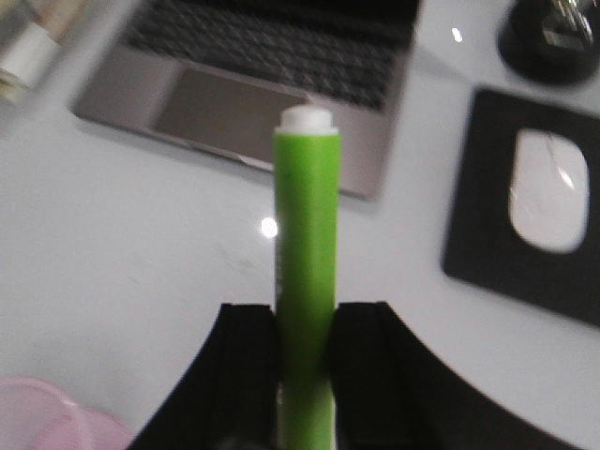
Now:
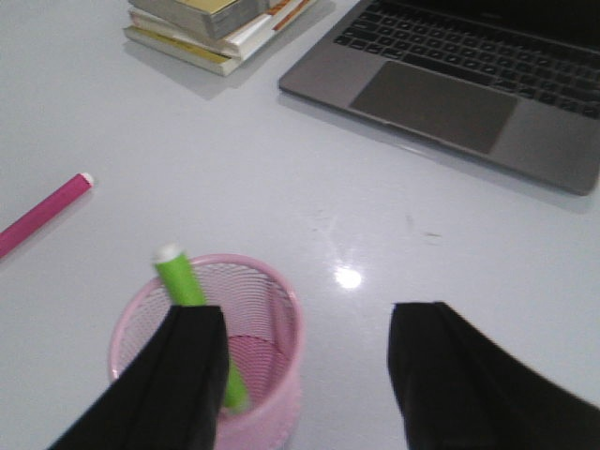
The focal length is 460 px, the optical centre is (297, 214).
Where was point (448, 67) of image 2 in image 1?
[247, 69]
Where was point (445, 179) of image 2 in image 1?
[250, 196]
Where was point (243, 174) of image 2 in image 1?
[48, 227]
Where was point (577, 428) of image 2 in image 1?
on the gripper
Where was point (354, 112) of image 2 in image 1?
[159, 137]
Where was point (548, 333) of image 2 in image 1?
hidden
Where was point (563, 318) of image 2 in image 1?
hidden
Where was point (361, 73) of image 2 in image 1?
[160, 87]
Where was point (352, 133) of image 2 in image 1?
[158, 158]
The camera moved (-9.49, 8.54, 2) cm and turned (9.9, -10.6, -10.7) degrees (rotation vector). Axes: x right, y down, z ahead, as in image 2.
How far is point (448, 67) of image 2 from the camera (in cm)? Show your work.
Match in image 1: (247, 69)
Lens distortion: small
Without the rotation = (247, 69) rotated by (-9.9, 10.6, 10.7) degrees = (352, 154)
Disparity in x = 352 - 448 = -96 px
Pixels from centre = 352 - 297 = 55 px
Depth = (focal length * move right - pixels from centre * move ahead) / disparity = (460 * (-9.49) - 55 * 2) / (-96) = (-4365.4 - 110) / (-96) = -4475.4 / (-96) = 46.6 cm
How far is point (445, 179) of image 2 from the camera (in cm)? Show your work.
Match in image 1: (250, 196)
Lens distortion: small
Without the rotation = (250, 196) rotated by (-9.9, 10.6, 10.7) degrees = (332, 275)
Disparity in x = 332 - 445 = -113 px
Pixels from centre = 332 - 297 = 35 px
Depth = (focal length * move right - pixels from centre * move ahead) / disparity = (460 * (-9.49) - 35 * 2) / (-113) = (-4365.4 - 70) / (-113) = -4435.4 / (-113) = 39.3 cm
